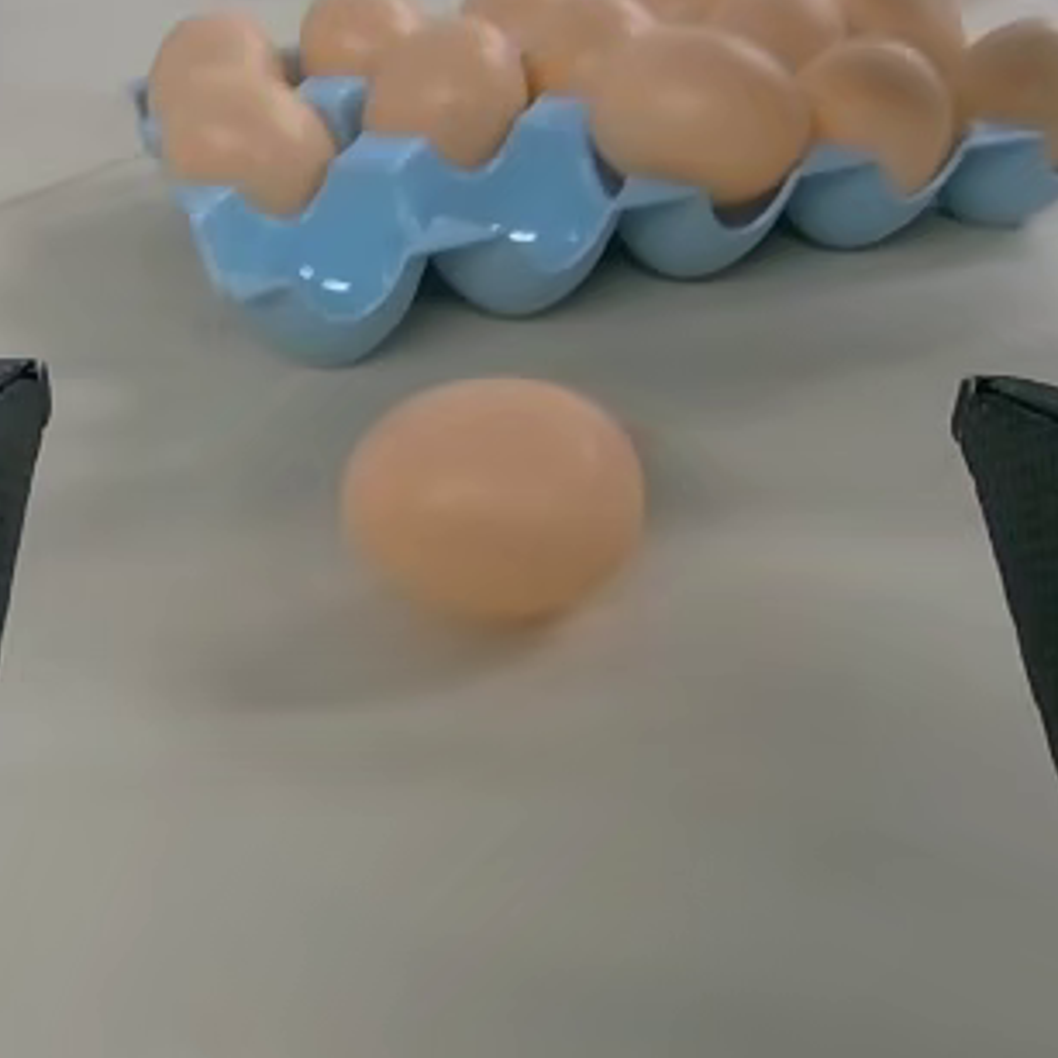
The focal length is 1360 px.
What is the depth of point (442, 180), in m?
0.325
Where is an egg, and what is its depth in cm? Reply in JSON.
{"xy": [697, 108], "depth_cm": 30.4}
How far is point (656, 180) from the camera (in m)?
0.309
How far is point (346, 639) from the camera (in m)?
0.225
